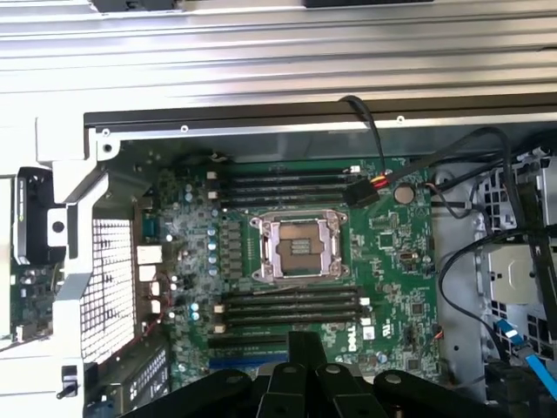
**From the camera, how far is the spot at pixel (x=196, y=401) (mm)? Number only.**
92

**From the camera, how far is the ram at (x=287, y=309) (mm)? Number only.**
361

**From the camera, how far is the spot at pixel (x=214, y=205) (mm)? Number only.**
363

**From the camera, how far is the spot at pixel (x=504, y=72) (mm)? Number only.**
388

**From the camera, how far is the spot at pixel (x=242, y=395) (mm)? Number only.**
100

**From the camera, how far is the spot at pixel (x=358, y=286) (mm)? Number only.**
359

